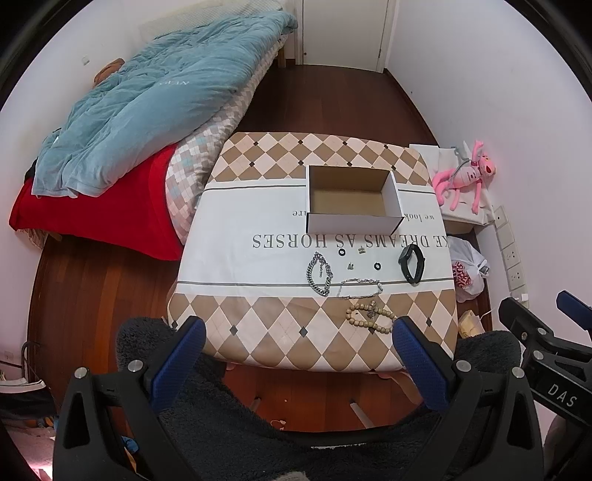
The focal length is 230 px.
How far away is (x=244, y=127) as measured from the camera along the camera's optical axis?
1.282 meters

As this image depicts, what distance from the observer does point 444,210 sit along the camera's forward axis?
767mm

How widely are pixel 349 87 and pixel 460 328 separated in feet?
6.358

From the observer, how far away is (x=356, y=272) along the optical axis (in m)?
0.414

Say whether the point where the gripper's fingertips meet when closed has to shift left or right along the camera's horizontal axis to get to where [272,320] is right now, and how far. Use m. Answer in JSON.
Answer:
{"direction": "left", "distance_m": 0.044}

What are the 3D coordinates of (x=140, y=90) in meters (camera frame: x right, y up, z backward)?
(-0.703, 0.718, -0.632)

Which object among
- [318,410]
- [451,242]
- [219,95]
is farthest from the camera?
[451,242]

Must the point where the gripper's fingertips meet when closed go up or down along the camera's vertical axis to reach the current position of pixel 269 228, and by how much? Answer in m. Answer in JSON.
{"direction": "up", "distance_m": 0.080}

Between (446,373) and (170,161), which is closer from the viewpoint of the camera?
(446,373)

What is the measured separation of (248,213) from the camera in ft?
1.542

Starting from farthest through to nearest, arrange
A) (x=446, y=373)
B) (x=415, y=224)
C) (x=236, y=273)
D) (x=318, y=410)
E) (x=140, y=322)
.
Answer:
(x=318, y=410), (x=415, y=224), (x=236, y=273), (x=140, y=322), (x=446, y=373)

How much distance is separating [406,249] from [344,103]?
1.514 meters

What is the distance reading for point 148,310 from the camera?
80.8 centimetres

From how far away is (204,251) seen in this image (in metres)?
0.433

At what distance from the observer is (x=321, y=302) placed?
0.391 meters

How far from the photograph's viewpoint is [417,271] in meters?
0.408

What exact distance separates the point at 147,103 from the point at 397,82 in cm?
212.5

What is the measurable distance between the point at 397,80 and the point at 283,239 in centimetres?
216.9

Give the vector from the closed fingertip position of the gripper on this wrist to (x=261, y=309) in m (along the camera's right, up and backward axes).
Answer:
(-0.064, -0.067, -0.256)

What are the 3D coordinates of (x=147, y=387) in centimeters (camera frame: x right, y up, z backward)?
(-5.4, -4.9, -5.7)

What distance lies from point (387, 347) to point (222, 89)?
80.7cm

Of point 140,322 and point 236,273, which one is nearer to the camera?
point 140,322

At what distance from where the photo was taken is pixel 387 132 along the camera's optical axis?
50.63 inches

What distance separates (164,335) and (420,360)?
1.220ft

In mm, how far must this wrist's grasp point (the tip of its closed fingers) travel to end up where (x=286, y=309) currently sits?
265

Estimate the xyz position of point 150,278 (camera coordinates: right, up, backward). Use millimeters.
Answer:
(-665, -124, -864)

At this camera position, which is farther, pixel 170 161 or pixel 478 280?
pixel 478 280
